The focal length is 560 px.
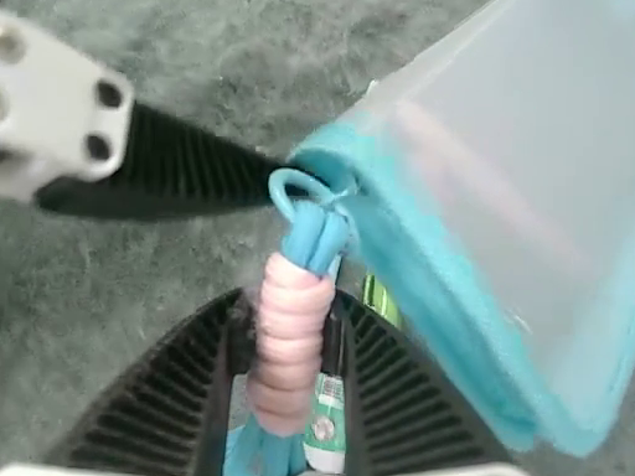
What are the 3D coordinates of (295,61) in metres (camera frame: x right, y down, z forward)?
(-0.010, -0.081, 0.253)

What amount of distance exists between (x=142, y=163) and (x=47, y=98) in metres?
0.023

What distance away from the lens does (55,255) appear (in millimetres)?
236

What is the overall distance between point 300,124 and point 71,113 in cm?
16.0

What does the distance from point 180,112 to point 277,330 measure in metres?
0.152

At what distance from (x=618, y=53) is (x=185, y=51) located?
19.7 cm

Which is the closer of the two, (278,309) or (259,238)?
(278,309)

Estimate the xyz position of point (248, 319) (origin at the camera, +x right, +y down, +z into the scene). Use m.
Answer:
(-0.015, 0.018, 0.125)

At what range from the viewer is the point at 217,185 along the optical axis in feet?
0.431

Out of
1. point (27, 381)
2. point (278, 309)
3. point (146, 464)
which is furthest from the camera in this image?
point (27, 381)

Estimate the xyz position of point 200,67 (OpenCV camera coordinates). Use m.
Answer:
(-0.052, -0.076, 0.248)

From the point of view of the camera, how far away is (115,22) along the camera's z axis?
24.5 centimetres

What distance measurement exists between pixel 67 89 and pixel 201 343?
0.174ft

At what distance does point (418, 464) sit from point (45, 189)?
82 millimetres

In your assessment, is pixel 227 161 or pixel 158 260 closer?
pixel 227 161

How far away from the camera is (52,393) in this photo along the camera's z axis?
232 millimetres

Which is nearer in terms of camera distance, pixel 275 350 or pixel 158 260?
pixel 275 350

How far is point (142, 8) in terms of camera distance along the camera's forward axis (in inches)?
9.71

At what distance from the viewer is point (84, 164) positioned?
10.2 centimetres

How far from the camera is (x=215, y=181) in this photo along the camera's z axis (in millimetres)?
131

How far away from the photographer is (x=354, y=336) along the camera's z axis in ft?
0.384

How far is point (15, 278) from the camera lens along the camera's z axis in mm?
234

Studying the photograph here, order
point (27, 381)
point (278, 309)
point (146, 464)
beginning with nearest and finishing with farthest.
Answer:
point (146, 464)
point (278, 309)
point (27, 381)
